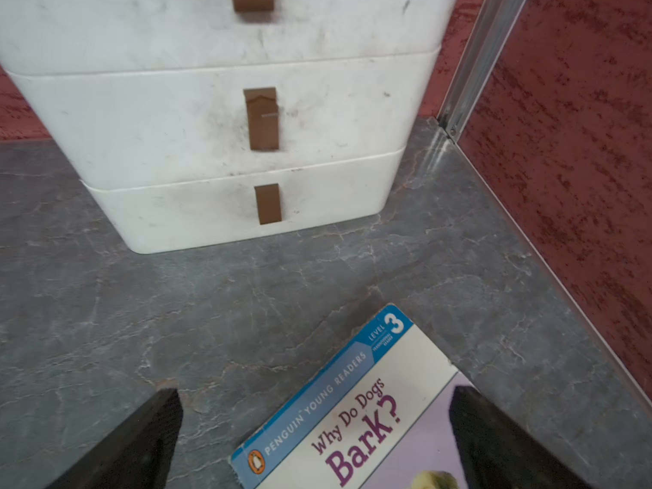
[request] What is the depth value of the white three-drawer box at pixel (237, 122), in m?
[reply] 0.193 m
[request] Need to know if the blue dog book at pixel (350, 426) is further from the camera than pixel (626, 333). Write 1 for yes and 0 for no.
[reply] 0
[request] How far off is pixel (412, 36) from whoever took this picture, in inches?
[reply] 7.4 in
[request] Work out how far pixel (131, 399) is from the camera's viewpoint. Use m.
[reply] 0.198 m
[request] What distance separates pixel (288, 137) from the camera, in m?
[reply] 0.214 m
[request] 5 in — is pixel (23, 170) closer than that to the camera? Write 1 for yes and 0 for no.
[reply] 0
